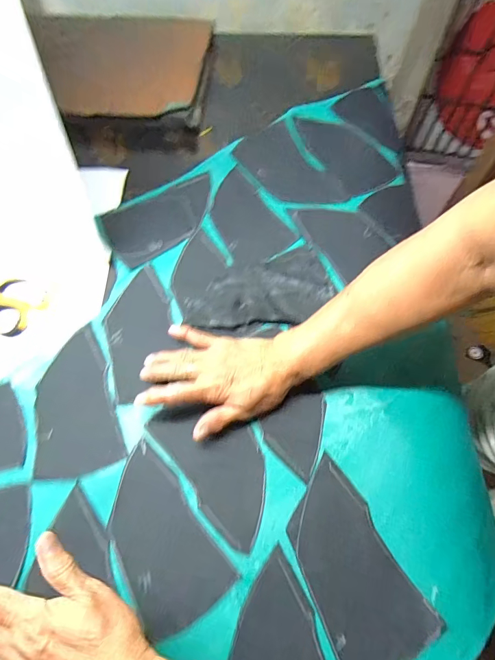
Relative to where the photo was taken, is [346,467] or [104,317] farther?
[104,317]

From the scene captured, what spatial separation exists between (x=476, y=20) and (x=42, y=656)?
1.609 meters

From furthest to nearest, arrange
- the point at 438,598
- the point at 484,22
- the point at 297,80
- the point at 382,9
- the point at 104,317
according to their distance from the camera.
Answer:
the point at 484,22
the point at 382,9
the point at 297,80
the point at 104,317
the point at 438,598

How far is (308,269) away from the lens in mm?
499

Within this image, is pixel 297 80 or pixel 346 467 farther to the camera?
pixel 297 80

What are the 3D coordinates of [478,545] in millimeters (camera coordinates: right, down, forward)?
(235, 219, 399)

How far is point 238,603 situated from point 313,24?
1326 mm

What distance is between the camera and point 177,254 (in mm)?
526

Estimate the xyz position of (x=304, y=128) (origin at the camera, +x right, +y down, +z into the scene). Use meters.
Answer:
(0.085, -0.297, 0.580)

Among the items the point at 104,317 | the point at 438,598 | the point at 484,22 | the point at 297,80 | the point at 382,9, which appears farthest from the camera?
the point at 484,22

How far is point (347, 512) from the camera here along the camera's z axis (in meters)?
0.392

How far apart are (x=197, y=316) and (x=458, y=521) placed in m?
0.359

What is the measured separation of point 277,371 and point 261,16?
1116 mm

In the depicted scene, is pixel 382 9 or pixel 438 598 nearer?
pixel 438 598

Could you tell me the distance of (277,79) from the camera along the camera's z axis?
670 mm

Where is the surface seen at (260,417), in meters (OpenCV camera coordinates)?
(0.014, 0.095, 0.427)

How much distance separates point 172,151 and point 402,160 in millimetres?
353

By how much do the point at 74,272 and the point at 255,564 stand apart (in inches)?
15.66

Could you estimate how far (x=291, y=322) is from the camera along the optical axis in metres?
0.474

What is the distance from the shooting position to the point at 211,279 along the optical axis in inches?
19.80

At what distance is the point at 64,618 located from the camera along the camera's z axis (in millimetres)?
277

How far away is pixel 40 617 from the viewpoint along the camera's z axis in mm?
281

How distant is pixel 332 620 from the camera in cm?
35.8
